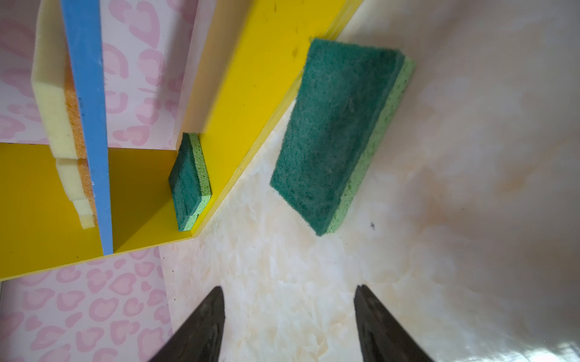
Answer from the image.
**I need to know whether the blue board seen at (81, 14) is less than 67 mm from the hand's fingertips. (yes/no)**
No.

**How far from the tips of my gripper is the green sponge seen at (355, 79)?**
0.118 m.

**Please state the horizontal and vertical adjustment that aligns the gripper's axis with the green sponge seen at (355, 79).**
Right 0.042 m, up 0.084 m.

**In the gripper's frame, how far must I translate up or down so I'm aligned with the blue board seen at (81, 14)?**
Up 0.109 m.

